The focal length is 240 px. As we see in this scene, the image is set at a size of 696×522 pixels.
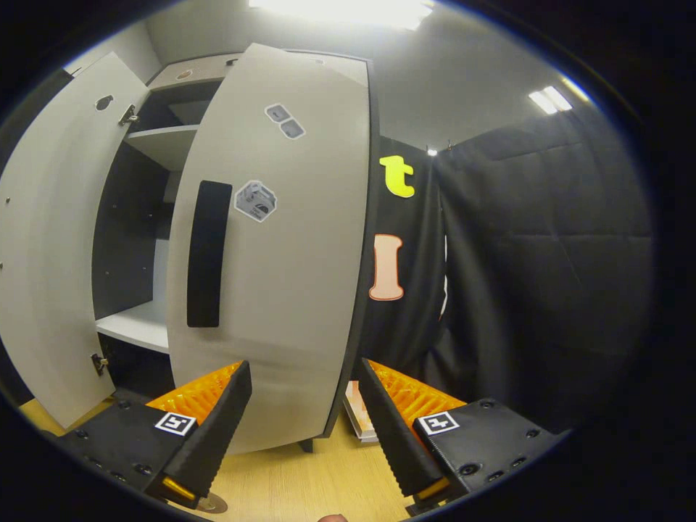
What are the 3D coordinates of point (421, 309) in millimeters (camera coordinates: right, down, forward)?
(335, 241, 975)

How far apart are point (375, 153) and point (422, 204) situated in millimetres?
812

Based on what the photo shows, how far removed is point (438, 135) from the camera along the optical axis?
3.777 feet

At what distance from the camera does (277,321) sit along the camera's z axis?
0.873 ft

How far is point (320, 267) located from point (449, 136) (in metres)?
1.365

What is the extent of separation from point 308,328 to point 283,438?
0.262m

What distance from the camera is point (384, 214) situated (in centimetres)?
95.6

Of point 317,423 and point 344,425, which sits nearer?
point 317,423

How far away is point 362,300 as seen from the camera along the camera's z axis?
0.334 metres

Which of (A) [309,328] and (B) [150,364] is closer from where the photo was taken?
(A) [309,328]

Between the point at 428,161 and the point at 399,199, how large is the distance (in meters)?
0.409

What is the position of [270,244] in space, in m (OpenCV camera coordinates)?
(-0.089, -0.022, 0.256)

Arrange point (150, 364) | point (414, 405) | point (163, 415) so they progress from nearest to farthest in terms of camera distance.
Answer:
point (163, 415), point (414, 405), point (150, 364)

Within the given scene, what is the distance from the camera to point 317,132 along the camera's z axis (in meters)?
0.280

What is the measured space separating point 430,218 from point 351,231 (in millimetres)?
864

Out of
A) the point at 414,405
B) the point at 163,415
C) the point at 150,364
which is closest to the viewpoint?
the point at 163,415

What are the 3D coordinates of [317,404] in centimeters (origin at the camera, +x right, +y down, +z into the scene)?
(-3.7, 26.6, 31.0)

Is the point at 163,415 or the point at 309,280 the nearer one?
the point at 163,415

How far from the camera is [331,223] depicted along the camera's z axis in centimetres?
30.1

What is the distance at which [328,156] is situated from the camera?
293 millimetres

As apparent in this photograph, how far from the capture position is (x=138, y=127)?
0.240m

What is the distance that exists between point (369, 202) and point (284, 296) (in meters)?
0.191

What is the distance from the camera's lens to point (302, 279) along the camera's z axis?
28.2 centimetres
